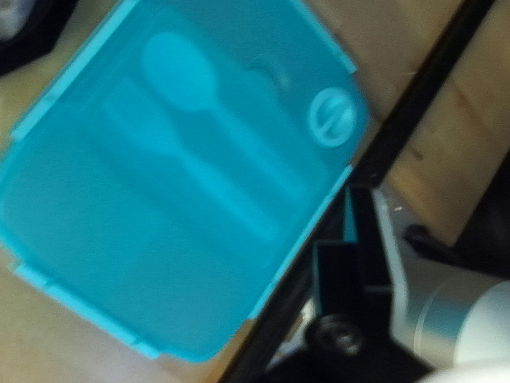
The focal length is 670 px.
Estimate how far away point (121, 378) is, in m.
0.48
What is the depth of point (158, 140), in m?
0.39
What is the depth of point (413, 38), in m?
0.61
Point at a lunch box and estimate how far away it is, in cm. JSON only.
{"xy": [82, 173], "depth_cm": 37.1}
